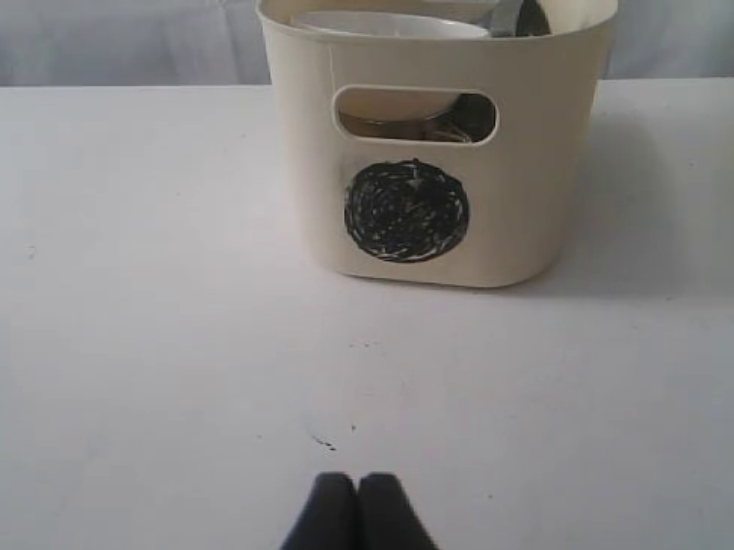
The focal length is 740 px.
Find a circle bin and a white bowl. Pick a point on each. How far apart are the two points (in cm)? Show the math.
Circle bin: at (447, 212), depth ≈ 38.5 cm
White bowl: at (373, 105), depth ≈ 37.3 cm
Difference across the image ≈ 6.5 cm
Depth difference = 38.5 − 37.3 = 1.2 cm
Straight-line distance = √(difference across the image² + depth difference²) = √(6.5² + 1.2²) = 6.6 cm
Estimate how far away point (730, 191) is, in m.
0.50
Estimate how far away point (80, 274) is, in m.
0.45
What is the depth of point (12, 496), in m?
0.32
